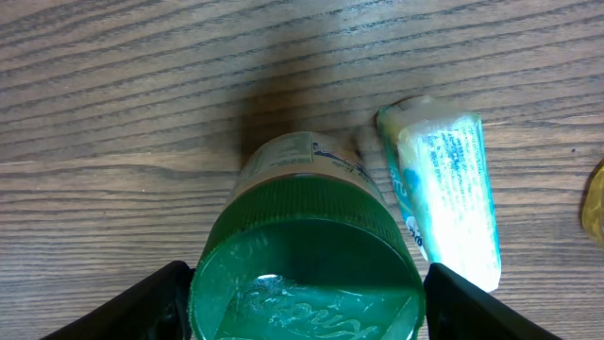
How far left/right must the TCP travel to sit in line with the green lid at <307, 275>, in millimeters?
2 mm to the right, approximately.
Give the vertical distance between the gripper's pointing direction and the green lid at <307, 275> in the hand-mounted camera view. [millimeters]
That's 15 mm up, gripper frame.
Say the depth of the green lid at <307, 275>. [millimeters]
I'd say 77 mm.
